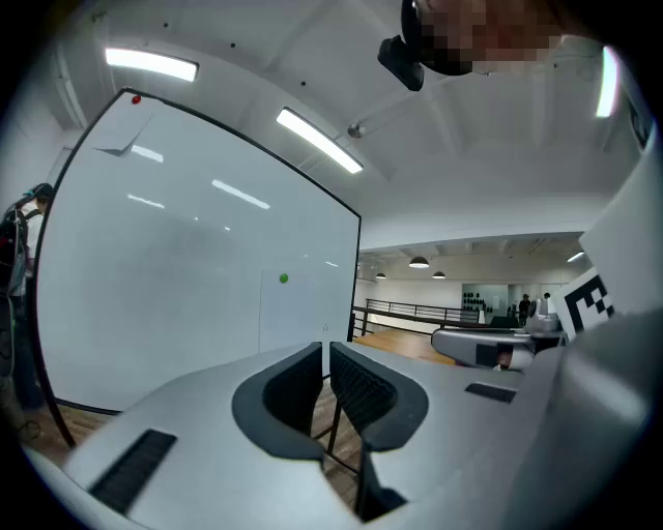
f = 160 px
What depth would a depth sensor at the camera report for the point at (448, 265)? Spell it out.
four hundred fifty-three centimetres
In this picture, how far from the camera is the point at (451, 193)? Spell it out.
two hundred twenty-four centimetres
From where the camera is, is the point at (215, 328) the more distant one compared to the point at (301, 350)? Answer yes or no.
yes
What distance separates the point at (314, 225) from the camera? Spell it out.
sixty-three centimetres
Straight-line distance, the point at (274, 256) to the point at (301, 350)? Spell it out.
forty-four centimetres
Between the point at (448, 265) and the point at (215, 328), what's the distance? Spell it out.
five hundred ninety-three centimetres
